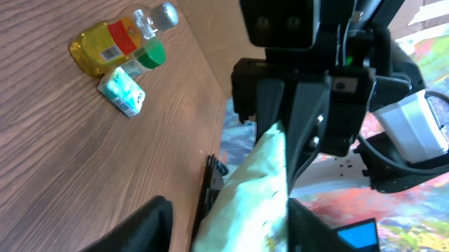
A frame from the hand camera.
> Drag the bottle at pixel (109, 45) horizontally toward the nearest side edge of the frame. Which of its sides is at the back, left or right? Answer in JSON.
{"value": "right"}
> If only the right half of the picture were kept, would the bottle at pixel (109, 45) be cropped out? Answer in JSON.
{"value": "yes"}
> If you pan a magnifier downward starting at the photo's top edge, which of the small teal packet at pixel (119, 87) or the bottle at pixel (109, 45) does it pass over first? Answer in JSON.
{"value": "the bottle"}
> To turn away from the small teal packet at pixel (119, 87), should the wrist camera pan left or right? Answer in JSON.
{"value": "right"}
